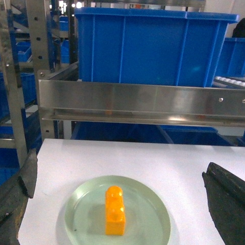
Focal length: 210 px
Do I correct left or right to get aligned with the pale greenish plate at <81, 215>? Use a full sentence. Aligning the TCP with the pale greenish plate at <81, 215> requires a shift to the left.
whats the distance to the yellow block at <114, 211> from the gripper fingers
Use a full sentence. Measured from the fingertips, the yellow block at <114, 211> is 246 mm away.
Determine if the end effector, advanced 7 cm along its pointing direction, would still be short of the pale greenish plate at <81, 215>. yep
